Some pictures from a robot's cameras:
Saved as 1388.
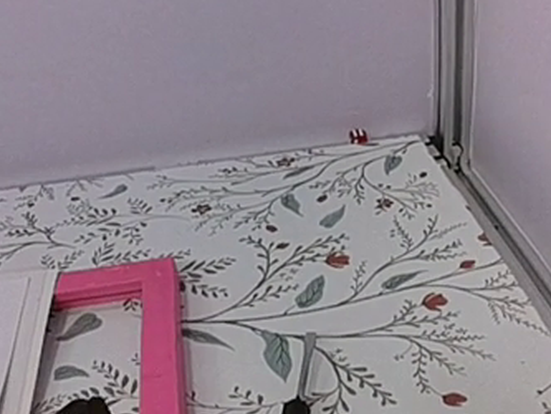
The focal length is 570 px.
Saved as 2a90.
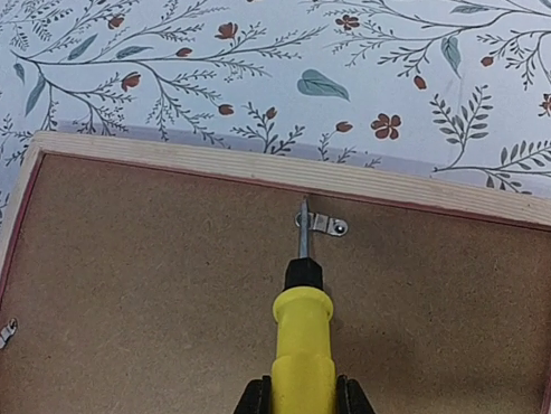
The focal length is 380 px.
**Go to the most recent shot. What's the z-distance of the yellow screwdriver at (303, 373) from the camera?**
87 millimetres.

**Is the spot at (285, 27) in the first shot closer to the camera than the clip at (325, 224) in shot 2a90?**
No.

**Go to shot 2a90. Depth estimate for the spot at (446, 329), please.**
149 millimetres.

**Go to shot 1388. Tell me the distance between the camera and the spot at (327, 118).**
528 millimetres.

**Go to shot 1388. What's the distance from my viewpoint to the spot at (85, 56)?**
477 millimetres.

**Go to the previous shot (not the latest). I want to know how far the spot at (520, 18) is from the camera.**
378 millimetres.

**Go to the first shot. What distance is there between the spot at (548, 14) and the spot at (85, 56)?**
386 millimetres.

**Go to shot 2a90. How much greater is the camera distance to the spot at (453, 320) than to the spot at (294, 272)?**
24 millimetres.

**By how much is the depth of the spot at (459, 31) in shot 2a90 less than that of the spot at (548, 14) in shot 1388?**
130 millimetres.

